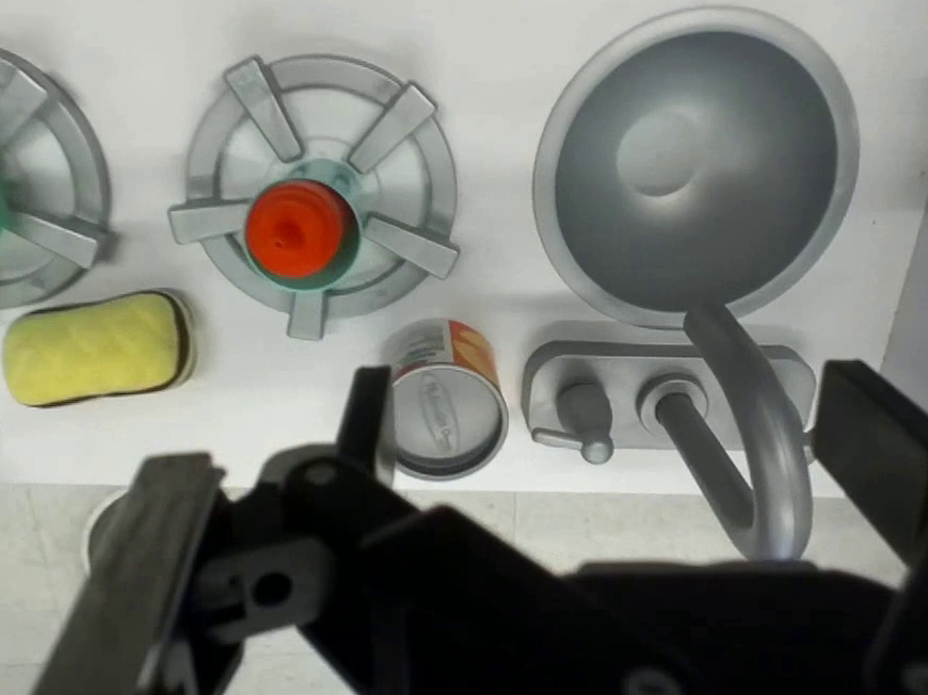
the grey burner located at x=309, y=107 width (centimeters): 14.8
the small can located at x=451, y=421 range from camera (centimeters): 39.0
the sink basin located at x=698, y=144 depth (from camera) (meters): 0.418
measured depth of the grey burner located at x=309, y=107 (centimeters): 40.0
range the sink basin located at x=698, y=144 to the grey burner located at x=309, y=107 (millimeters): 205
